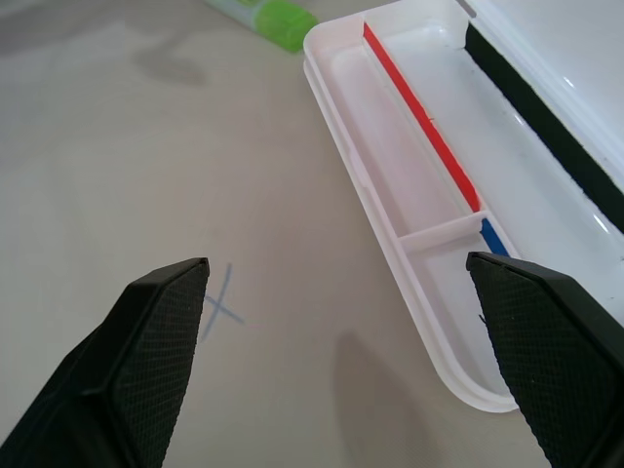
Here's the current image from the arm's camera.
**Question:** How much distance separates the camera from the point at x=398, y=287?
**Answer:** The estimated depth of the point at x=398, y=287 from the camera is 0.144m.

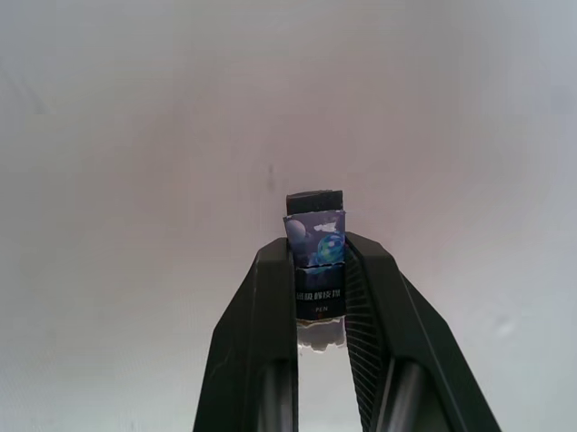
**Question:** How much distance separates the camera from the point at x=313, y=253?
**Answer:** The estimated depth of the point at x=313, y=253 from the camera is 0.089m.

